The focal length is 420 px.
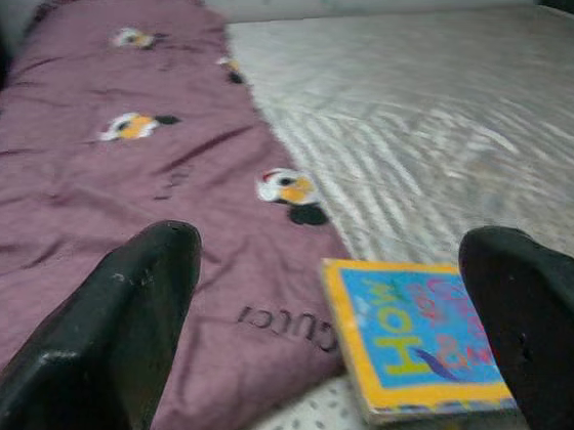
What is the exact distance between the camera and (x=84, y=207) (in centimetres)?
51.6

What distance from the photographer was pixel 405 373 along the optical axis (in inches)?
12.56

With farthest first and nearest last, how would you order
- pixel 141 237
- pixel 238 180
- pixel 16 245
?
pixel 238 180 → pixel 16 245 → pixel 141 237

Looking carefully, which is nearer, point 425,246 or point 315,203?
point 425,246

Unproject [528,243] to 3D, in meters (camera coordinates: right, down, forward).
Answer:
(0.047, 0.005, 0.078)

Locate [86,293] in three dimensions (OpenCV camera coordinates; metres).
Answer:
(-0.031, 0.012, 0.066)

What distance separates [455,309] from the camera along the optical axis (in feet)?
1.29

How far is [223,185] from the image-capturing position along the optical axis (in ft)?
1.83

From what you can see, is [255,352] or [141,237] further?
[255,352]

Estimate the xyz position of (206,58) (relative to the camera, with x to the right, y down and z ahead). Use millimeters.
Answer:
(-177, -345, 929)

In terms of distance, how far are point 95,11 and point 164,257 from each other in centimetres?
121.3

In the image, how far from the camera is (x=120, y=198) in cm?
52.3

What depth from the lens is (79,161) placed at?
0.61m

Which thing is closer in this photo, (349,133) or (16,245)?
(16,245)

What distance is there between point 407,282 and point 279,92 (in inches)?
22.32

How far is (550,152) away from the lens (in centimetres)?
65.7

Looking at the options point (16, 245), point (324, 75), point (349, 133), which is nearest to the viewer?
point (16, 245)

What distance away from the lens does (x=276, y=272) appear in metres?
0.39

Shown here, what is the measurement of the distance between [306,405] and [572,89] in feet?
3.00

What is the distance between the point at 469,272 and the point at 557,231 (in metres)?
0.50

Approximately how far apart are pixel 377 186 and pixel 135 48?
0.72 metres

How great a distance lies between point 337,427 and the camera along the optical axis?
1.035 ft

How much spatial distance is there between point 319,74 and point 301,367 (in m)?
0.76
